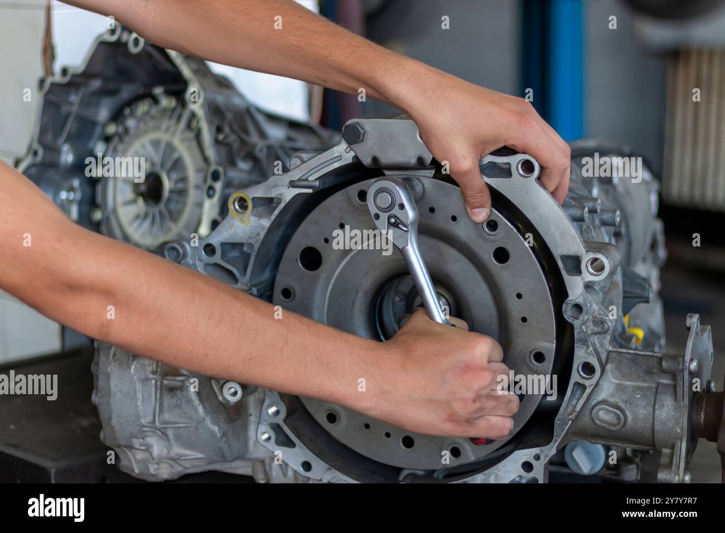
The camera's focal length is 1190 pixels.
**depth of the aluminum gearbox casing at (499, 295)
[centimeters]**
Maybe 105.8 centimeters.

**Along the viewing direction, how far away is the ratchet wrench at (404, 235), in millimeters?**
That's 1038 millimeters.

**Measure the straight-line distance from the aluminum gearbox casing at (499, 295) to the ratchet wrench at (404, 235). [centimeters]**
It's about 10.2 centimeters.

